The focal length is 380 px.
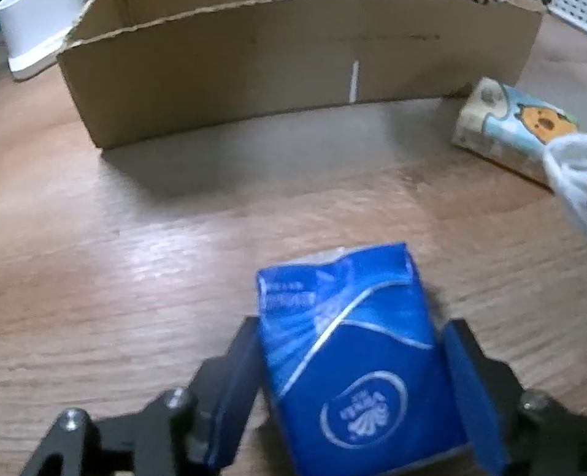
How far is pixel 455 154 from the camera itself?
0.561 ft

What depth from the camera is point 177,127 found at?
0.185m

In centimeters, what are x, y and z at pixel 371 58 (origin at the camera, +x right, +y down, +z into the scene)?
(3.6, -8.8, 16.7)

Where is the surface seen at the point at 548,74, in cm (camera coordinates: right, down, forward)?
(18.7, -12.6, 21.5)

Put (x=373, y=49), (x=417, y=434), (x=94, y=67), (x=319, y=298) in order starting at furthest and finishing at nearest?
(x=373, y=49) > (x=94, y=67) > (x=319, y=298) > (x=417, y=434)

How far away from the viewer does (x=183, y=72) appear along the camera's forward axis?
155mm

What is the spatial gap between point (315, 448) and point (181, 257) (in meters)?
0.091

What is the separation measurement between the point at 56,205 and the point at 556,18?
475mm

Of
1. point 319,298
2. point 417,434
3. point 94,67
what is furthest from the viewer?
point 94,67

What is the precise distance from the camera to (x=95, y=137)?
0.176 metres

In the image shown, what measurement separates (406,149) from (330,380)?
0.395 feet

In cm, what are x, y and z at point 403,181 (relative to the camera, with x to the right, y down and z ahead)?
(4.9, -2.6, 16.3)

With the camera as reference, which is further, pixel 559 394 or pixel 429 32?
pixel 429 32

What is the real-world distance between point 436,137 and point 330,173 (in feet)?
0.200

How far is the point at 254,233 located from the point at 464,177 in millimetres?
100

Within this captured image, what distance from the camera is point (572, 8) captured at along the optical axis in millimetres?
259

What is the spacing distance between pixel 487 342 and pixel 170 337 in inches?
4.56

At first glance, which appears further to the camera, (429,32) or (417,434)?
(429,32)

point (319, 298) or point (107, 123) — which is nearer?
point (319, 298)

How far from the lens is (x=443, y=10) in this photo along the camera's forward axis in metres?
0.142

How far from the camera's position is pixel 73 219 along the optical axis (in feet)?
0.536

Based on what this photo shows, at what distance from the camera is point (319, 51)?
159 mm

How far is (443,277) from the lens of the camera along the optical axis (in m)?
0.135
